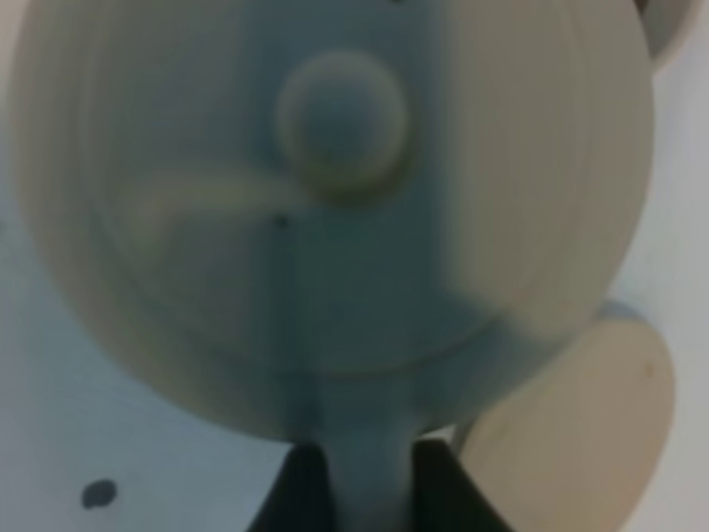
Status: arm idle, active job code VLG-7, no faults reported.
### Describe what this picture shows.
A blurry close-up shows a large, pale round lid-like object with a central knob above a light surface, with a beige rounded object at the lower right and dark gripper fingers at the bottom.

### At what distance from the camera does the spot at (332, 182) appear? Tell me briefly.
Depth: 15.8 centimeters.

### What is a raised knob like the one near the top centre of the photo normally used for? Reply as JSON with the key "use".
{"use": "holding and lifting the item it is attached to"}

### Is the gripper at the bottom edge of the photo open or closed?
It is open

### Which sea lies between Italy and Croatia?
The Adriatic Sea lies between Italy and Croatia.

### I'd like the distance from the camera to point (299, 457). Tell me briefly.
11.0 centimeters from the camera.

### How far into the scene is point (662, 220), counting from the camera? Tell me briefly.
Roughly 29.8 centimeters.

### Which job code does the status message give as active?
VLG-7

